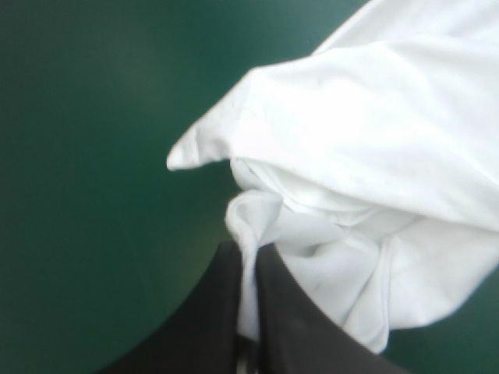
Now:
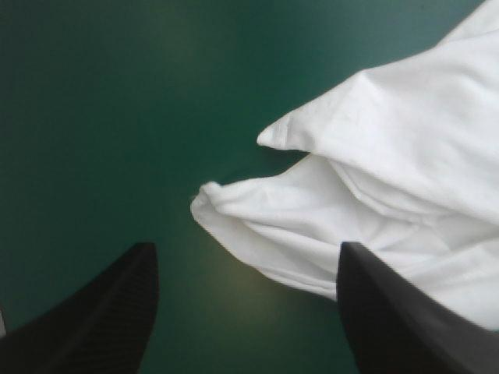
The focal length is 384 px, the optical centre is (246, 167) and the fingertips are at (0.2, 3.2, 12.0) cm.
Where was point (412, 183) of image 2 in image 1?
[326, 176]
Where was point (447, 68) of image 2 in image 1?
[333, 72]
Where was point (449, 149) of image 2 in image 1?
[348, 142]
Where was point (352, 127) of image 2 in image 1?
[260, 123]
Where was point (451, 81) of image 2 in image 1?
[337, 81]
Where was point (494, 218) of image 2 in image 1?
[399, 202]
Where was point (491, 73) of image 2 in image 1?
[366, 76]
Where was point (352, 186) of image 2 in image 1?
[278, 189]
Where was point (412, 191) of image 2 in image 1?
[329, 184]
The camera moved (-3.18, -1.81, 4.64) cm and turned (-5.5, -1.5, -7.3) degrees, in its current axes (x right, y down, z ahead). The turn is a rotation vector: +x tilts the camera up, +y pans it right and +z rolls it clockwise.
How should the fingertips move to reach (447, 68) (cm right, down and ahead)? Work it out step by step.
Same point in image 1: (333, 72)
Lens distortion: small
Corrected for the turn = (333, 72) rotated by (5.5, 1.5, 7.3) degrees = (360, 44)
Parallax in x = 360 - 447 = -87 px
Pixels from centre = 360 - 246 = 114 px
Depth = (focal length × move right - pixels from centre × move ahead) / parallax = (384 × (-3.18) - 114 × 4.64) / (-87) = (-1221.12 - 528.96) / (-87) = -1750.08 / (-87) = 20.1 cm
Right of the camera = (x - centre x) × depth / focal length = (447 - 246) × 20.1 / 384 = 10.5 cm
Down from the camera = (y - centre y) × depth / focal length = (68 - 167) × 20.1 / 384 = -5.2 cm
Offset = (right, down, depth) - fingertips = (10.5, -5.2, 20.1) - (0.2, 3.2, 12.0) = (10.3, -8.4, 8.1) cm
Between the fingers? no
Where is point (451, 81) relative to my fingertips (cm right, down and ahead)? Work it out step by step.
Same point in image 1: (337, 81)
Lens distortion: small
Corrected for the turn = (337, 81) rotated by (5.5, 1.5, 7.3) degrees = (363, 54)
Parallax in x = 363 - 451 = -88 px
Pixels from centre = 363 - 246 = 117 px
Depth = (focal length × move right - pixels from centre × move ahead) / parallax = (384 × (-3.18) - 117 × 4.64) / (-88) = (-1221.12 - 542.88) / (-88) = -1764 / (-88) = 20.0 cm
Right of the camera ≈ 10.5 cm
Down from the camera ≈ -4.5 cm
Offset = (right, down, depth) - fingertips = (10.5, -4.5, 20.0) - (0.2, 3.2, 12.0) = (10.3, -7.7, 8.0) cm
Between the fingers? no
